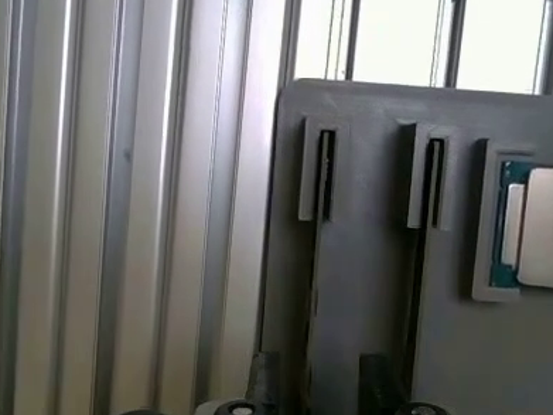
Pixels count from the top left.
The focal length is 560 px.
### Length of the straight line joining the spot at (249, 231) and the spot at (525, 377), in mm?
Straight line: 119 mm.

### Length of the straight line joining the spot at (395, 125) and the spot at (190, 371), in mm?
Straight line: 124 mm.

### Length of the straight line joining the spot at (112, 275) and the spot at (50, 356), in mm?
Straight line: 41 mm.

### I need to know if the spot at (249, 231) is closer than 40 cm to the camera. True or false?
True.

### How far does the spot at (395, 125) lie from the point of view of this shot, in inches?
It's about 8 in away.

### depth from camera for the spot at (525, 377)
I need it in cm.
Estimated at 21 cm.

